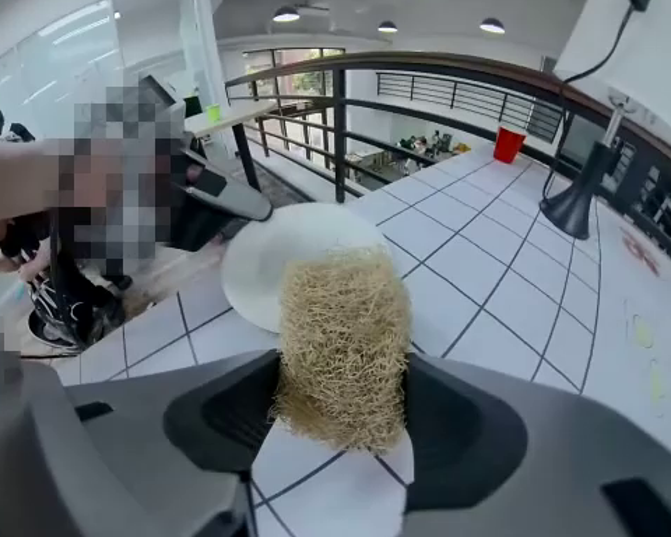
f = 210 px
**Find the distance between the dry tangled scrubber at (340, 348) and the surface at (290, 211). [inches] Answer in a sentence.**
The estimated distance from the surface at (290, 211) to the dry tangled scrubber at (340, 348) is 7.3 in.

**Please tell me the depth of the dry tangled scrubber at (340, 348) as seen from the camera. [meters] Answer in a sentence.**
Measured from the camera, the dry tangled scrubber at (340, 348) is 0.082 m away.

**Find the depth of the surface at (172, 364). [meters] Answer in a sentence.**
From the viewpoint of this photo, the surface at (172, 364) is 0.143 m away.

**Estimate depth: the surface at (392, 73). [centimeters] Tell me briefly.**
The depth of the surface at (392, 73) is 504.7 cm.

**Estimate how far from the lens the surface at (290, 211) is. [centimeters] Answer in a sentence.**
From where the picture was taken, the surface at (290, 211) is about 23.2 cm away.

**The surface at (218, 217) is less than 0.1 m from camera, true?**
no

